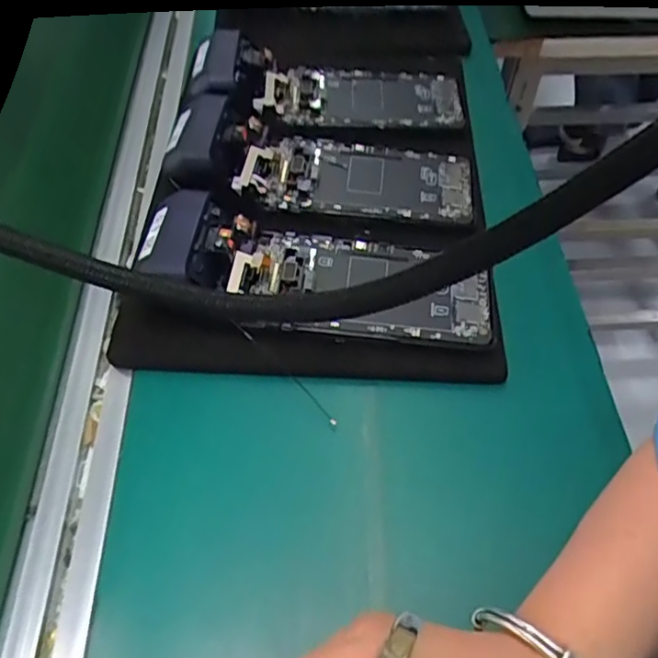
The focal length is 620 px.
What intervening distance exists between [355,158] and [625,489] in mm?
318

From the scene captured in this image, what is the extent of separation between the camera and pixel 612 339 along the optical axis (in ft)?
4.07

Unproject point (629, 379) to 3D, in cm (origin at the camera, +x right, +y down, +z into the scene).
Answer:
(65.9, 11.0, 136.0)

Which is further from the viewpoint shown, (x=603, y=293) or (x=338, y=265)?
(x=603, y=293)

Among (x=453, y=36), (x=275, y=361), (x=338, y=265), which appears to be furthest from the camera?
(x=453, y=36)

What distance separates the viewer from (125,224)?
0.49m

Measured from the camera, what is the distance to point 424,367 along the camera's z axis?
388mm

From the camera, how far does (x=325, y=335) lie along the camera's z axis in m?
0.39

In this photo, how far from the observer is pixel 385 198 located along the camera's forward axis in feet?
1.54

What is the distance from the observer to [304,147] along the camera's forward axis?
1.635 feet

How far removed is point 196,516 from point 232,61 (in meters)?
0.37

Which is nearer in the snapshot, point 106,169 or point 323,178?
point 323,178

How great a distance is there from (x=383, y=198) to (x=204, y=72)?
0.18 metres

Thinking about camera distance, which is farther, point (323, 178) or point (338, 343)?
point (323, 178)

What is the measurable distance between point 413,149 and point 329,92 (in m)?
0.11

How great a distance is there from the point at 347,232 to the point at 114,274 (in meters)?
0.34

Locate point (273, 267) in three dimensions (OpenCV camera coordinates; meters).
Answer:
(-0.038, -0.041, 0.420)

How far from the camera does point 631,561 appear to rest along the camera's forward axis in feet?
0.86

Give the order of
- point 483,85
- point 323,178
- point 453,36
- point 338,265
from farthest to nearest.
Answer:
1. point 453,36
2. point 483,85
3. point 323,178
4. point 338,265

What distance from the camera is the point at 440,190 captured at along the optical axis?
1.557 feet

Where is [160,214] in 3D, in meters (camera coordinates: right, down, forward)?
(-0.109, -0.074, 0.400)

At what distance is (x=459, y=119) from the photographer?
21.52 inches

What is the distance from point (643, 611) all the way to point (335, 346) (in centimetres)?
21.4
